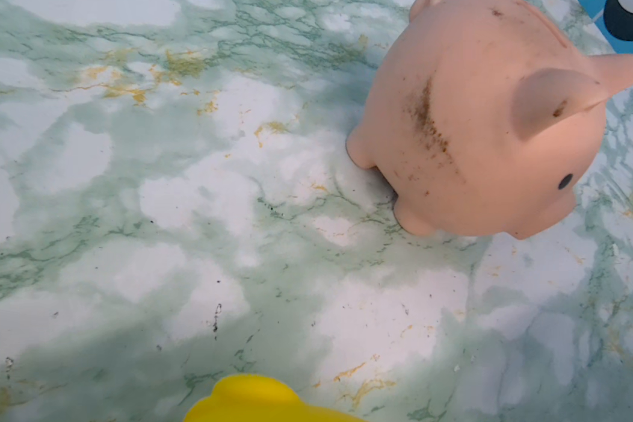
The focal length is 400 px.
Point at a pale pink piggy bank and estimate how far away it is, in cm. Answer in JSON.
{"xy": [484, 119], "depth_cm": 17.0}
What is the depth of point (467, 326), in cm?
21.8
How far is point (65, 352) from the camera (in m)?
0.145
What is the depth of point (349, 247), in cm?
20.9
